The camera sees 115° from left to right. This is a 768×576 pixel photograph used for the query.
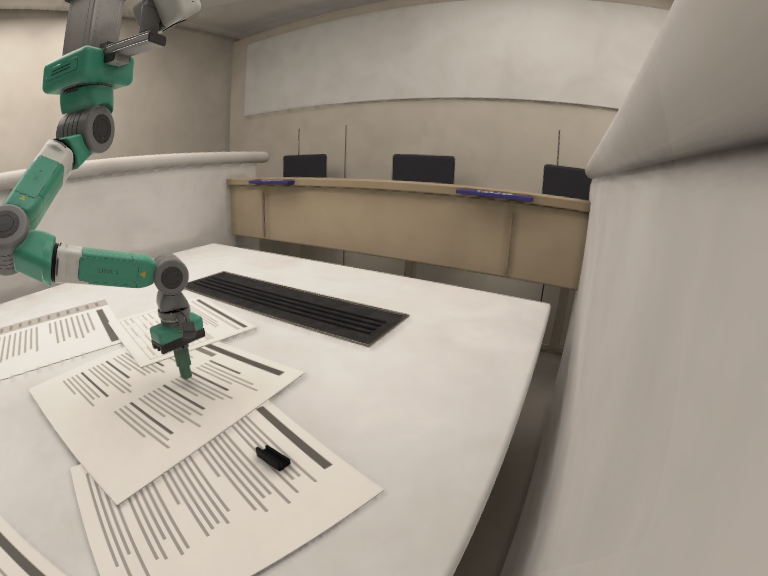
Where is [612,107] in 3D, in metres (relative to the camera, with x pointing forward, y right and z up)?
(1.873, 1.406, 1.111)

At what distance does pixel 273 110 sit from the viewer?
3.08 metres

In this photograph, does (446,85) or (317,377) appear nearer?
(317,377)

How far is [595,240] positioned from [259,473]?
918mm

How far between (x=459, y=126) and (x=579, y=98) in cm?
83.7

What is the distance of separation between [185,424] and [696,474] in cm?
73.0

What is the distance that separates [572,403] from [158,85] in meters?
3.73

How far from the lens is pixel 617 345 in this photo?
0.33 meters

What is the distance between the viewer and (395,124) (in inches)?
103.04

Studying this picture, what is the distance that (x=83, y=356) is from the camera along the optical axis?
79.5cm

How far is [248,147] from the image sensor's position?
11.013 ft

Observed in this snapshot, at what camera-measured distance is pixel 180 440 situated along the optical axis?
0.57 meters

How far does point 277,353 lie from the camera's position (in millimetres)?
917

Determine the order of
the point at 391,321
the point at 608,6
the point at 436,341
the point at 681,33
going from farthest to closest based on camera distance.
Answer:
the point at 608,6
the point at 391,321
the point at 436,341
the point at 681,33

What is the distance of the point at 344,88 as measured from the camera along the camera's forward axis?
270.5cm

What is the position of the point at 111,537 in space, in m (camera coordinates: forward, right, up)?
(0.347, -0.373, -0.341)

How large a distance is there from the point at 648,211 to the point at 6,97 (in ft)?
11.26

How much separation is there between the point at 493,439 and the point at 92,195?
201.2 centimetres

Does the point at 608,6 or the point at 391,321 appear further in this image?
the point at 608,6

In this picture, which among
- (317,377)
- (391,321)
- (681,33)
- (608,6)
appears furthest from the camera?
(608,6)

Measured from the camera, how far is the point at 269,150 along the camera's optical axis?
10.630ft

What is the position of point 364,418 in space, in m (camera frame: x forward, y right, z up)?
(0.690, -0.037, -0.246)

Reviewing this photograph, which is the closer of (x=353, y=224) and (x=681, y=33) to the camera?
(x=681, y=33)
